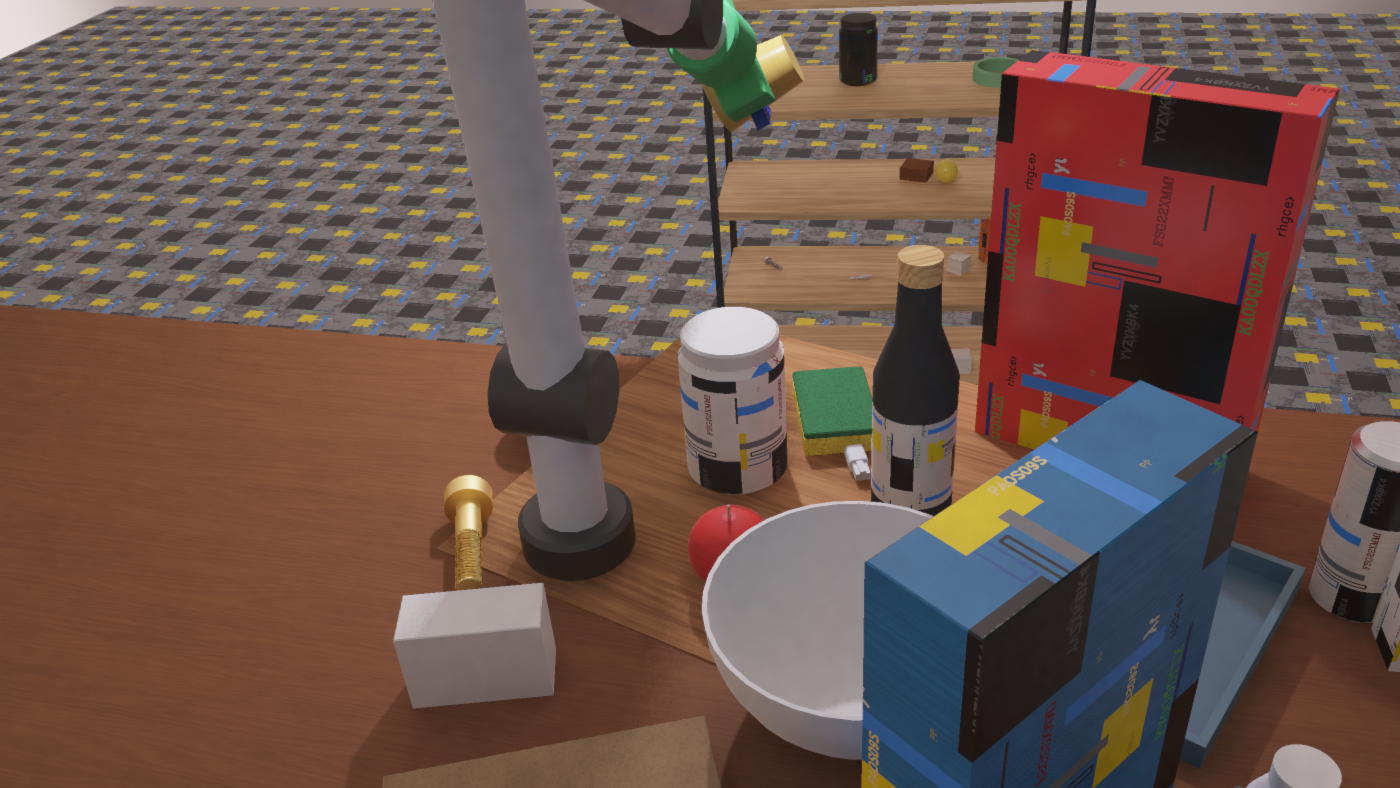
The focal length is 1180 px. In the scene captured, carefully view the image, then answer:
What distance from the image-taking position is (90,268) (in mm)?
3520

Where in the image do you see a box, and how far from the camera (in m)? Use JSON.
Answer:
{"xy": [476, 645], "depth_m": 0.759}

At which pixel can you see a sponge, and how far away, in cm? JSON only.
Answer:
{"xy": [833, 409], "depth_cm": 99.9}

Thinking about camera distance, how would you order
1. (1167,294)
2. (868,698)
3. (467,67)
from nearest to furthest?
(868,698), (467,67), (1167,294)

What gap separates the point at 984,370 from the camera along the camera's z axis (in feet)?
3.15

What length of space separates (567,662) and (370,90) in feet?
14.14

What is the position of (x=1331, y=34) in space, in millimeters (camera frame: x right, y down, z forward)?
(2396, -1364, 4491)

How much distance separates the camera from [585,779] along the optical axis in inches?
27.41

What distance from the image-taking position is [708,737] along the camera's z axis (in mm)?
716

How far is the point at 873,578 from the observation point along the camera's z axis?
1.540 ft

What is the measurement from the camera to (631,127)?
4.18 m

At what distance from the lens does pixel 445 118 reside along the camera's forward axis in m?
4.38

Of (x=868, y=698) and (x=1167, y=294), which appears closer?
(x=868, y=698)

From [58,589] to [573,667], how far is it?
1.387ft

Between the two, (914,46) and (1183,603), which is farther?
(914,46)

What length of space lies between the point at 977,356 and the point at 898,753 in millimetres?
1980

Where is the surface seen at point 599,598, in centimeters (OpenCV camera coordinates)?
(-7.3, 14.9, 86.2)

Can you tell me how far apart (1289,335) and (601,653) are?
8.070 feet

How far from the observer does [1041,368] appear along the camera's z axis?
3.049 feet
